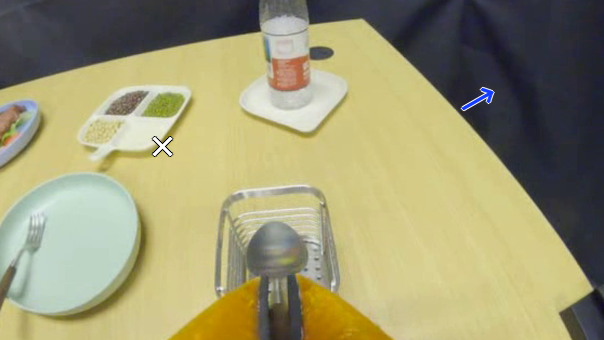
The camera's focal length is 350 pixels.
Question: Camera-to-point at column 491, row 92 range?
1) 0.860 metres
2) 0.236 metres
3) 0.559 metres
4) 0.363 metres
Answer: 1

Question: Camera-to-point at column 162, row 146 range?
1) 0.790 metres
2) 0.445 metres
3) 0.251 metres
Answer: 2

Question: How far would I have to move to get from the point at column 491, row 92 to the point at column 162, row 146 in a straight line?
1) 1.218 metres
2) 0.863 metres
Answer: 2

